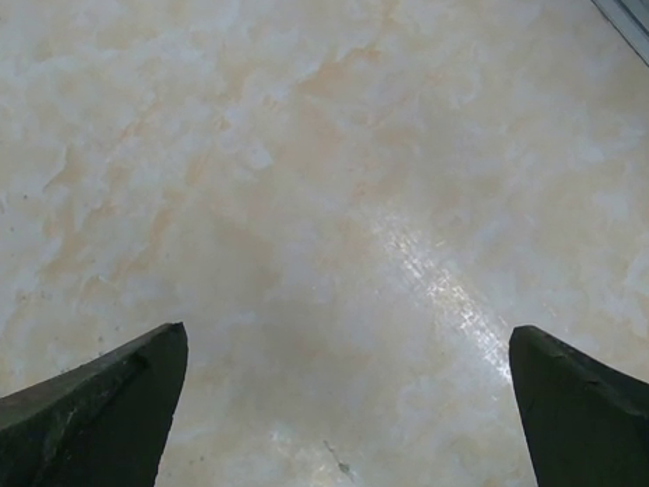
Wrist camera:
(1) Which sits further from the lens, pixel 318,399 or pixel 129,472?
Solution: pixel 318,399
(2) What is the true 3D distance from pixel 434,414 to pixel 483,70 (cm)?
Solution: 19.4
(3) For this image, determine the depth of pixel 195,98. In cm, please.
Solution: 30.5
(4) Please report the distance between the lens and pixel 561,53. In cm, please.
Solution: 31.1
